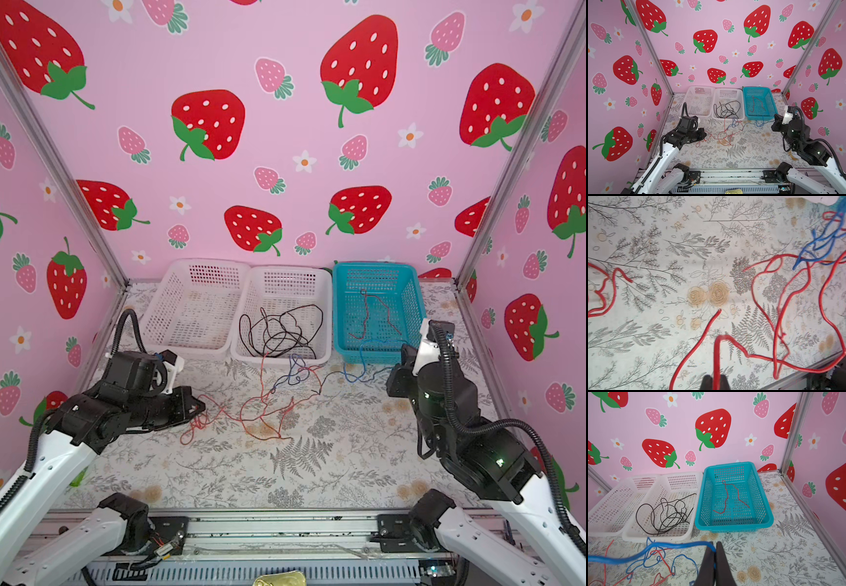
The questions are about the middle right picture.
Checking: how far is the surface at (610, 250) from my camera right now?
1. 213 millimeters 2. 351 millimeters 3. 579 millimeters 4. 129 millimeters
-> 1
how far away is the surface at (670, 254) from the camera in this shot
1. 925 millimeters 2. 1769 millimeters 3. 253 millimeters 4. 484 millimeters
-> 3
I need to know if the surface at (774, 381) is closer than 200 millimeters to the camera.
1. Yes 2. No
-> 2
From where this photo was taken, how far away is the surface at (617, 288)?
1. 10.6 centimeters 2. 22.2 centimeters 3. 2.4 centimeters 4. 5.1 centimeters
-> 2
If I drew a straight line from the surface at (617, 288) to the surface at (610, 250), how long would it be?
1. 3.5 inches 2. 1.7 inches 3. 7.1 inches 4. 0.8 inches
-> 2
